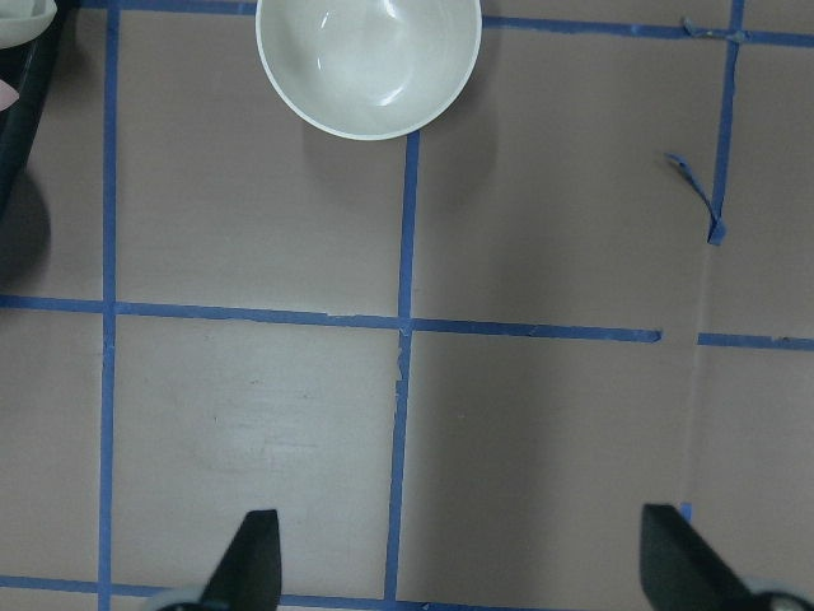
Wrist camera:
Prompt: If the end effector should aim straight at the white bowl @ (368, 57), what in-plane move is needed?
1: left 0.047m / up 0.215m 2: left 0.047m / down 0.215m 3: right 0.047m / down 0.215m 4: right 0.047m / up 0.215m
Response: 1

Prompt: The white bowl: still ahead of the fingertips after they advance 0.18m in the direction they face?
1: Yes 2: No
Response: 1

